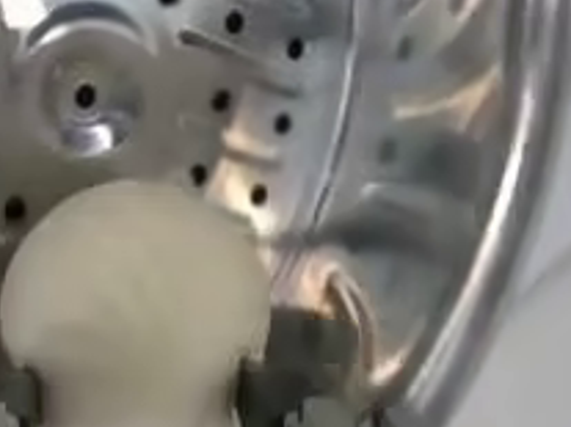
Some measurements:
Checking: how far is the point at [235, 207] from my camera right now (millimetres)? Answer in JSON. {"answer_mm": 270}
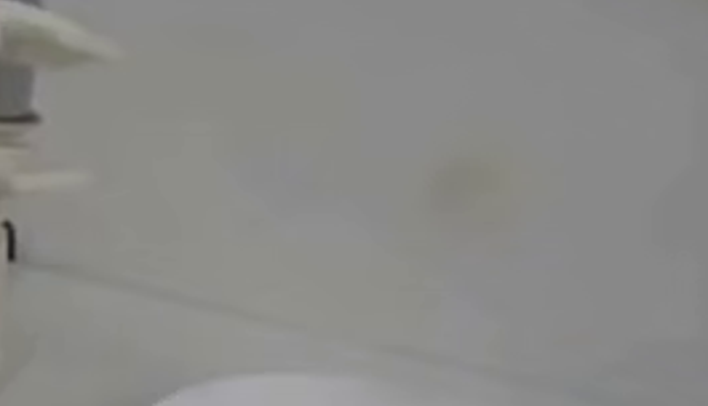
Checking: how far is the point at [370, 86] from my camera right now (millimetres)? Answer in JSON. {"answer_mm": 713}
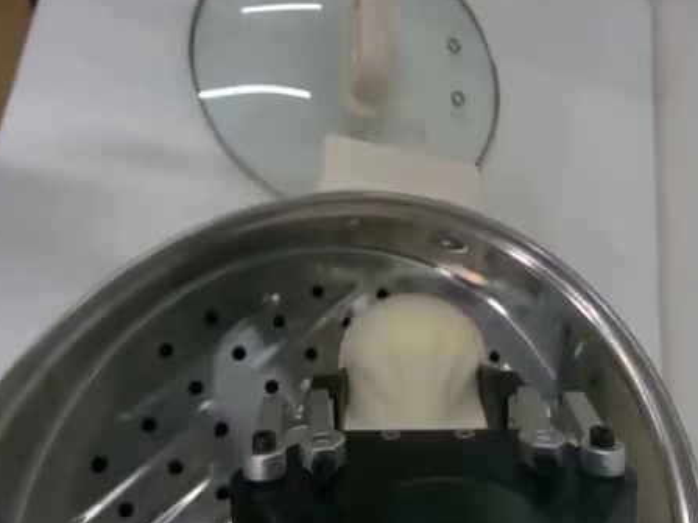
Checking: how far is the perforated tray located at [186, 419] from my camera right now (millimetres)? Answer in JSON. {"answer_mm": 243}
